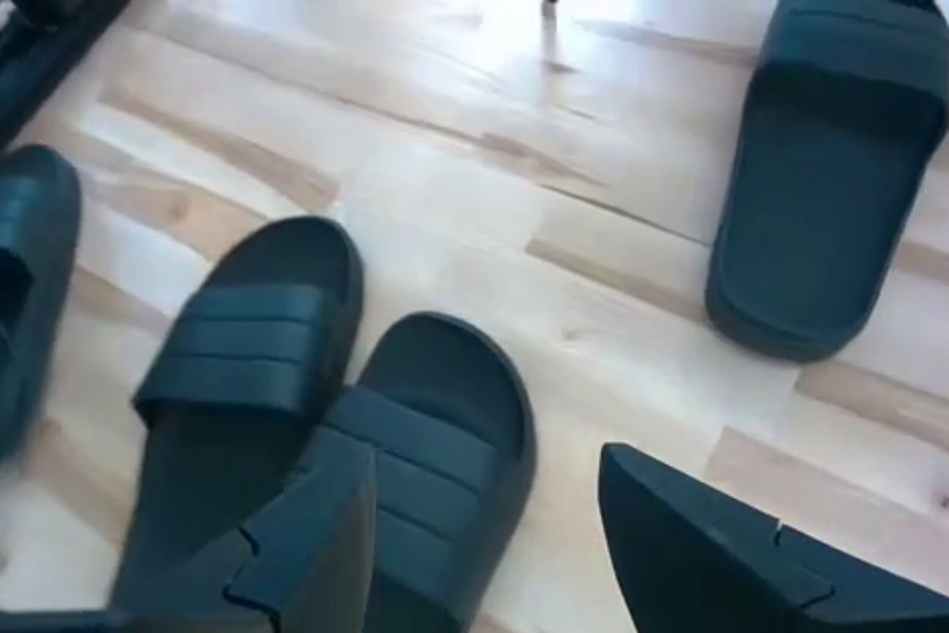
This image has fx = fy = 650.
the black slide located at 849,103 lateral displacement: Right: 19 centimetres.
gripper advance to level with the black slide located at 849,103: 24 centimetres.
